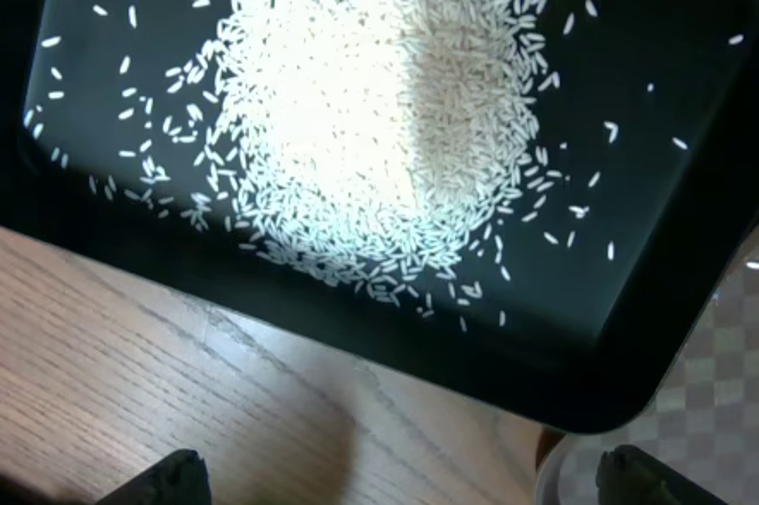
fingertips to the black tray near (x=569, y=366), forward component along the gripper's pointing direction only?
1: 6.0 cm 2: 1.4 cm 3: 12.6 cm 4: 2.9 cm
3
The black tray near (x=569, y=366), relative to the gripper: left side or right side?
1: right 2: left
1
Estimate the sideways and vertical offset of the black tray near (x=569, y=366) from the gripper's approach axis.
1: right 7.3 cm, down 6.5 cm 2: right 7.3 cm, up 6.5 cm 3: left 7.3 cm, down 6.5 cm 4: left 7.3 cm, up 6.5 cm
1
